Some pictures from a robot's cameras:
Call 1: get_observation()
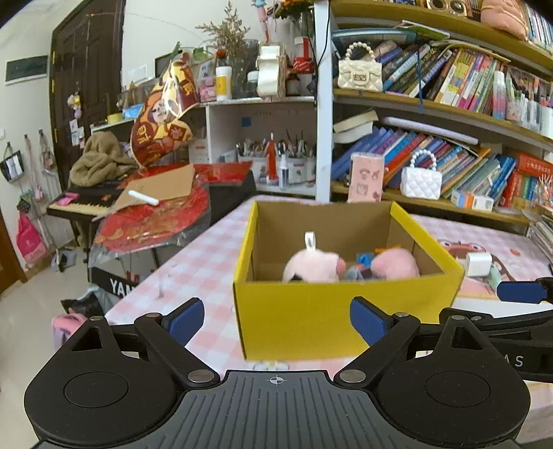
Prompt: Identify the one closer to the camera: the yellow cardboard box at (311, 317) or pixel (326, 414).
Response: pixel (326, 414)

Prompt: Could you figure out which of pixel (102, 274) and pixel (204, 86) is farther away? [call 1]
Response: pixel (102, 274)

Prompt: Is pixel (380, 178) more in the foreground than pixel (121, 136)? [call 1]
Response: yes

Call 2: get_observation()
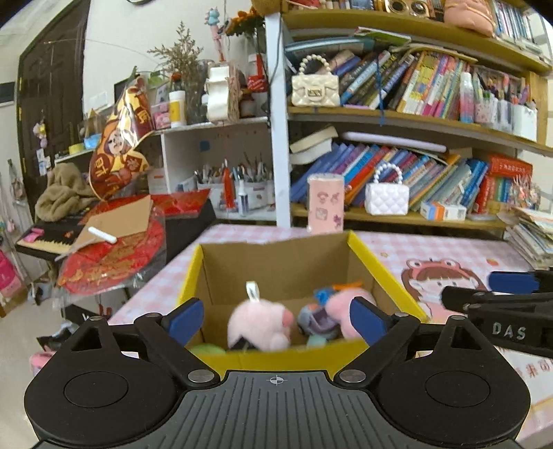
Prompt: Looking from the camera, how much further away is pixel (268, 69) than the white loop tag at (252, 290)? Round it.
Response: 27 centimeters

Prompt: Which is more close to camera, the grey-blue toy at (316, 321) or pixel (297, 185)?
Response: the grey-blue toy at (316, 321)

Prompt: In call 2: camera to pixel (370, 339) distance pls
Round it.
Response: 11 centimeters

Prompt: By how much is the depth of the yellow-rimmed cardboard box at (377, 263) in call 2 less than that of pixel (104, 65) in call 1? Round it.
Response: 77 centimeters

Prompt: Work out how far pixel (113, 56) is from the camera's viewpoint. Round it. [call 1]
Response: 103 centimeters

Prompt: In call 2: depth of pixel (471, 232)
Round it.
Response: 64 centimeters

